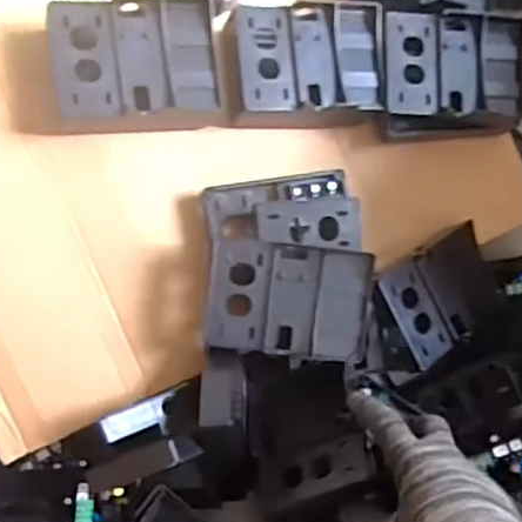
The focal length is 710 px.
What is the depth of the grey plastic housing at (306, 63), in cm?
57.5
